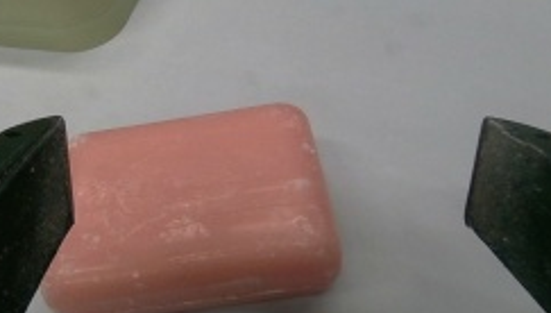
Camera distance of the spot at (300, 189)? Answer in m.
Roughly 0.130 metres.
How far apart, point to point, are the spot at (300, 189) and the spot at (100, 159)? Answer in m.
About 0.058 metres apart.
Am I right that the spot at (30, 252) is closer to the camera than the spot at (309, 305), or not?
Yes.
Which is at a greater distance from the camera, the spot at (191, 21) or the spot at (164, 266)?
The spot at (191, 21) is further away.
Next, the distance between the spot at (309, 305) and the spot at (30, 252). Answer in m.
Roughly 0.086 metres in a straight line.
